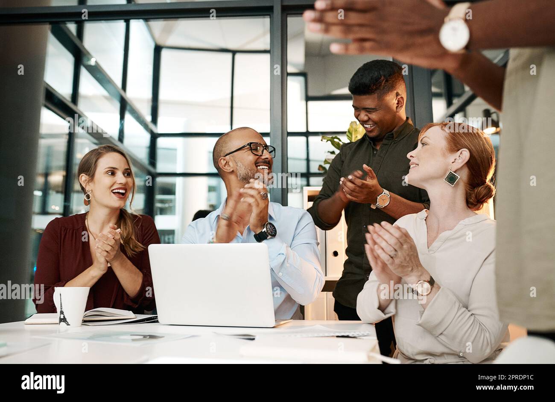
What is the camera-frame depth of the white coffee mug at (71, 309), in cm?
152.0
